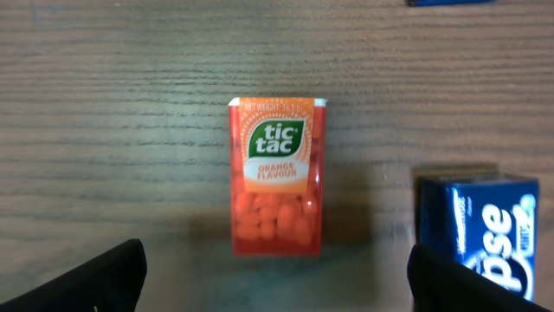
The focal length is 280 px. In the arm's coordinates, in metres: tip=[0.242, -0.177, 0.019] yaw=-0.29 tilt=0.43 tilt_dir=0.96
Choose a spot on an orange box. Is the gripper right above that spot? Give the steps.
Orange box: pixel (275, 124)
Going straight down, the gripper lands at: (269, 247)
Offset right in the image ≈ 0.002 m
Offset up in the image ≈ 0.046 m
Image right, in the arm's axes = (cos(yaw), sin(yaw)) = (cos(-0.29), sin(-0.29)) = (0.958, -0.286)
Image up, in the arm's axes = (-sin(yaw), cos(yaw)) = (0.286, 0.958)
Move = offset right × image right + offset up × image up = 0.002 × (0.958, -0.286) + 0.046 × (0.286, 0.958) = (0.015, 0.043) m
New position = tip + move = (0.242, -0.177) + (0.015, 0.043) = (0.257, -0.134) m
Distance to move = √(0.015² + 0.043²) = 0.046 m
Lined up (within 0.02 m)? 0.046 ≥ 0.02, so no
